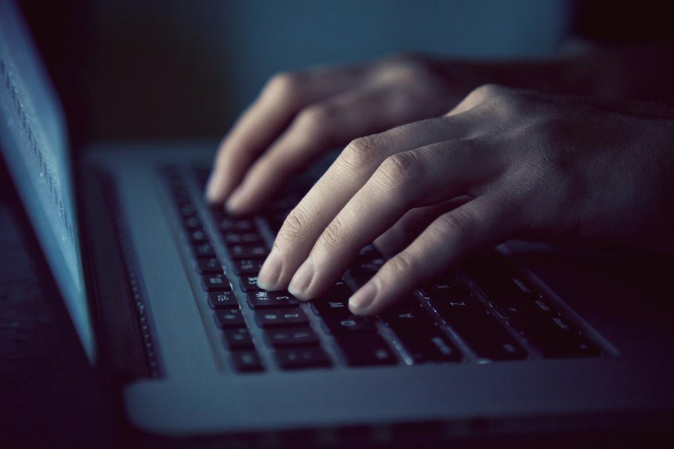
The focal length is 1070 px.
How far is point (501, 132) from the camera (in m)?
0.356
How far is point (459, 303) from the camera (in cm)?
33.9
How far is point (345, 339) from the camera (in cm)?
31.3
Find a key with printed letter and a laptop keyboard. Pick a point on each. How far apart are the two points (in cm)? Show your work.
Key with printed letter: pixel (302, 358), depth ~ 30.1 cm
Laptop keyboard: pixel (327, 320), depth ~ 32.3 cm
Difference in the image plane ~ 1.1 cm
Depth difference = 32.3 - 30.1 = 2.2 cm
Distance = sqrt(difference in the image plane**2 + depth difference**2) = sqrt(1.1**2 + 2.2**2) = 2.5 cm
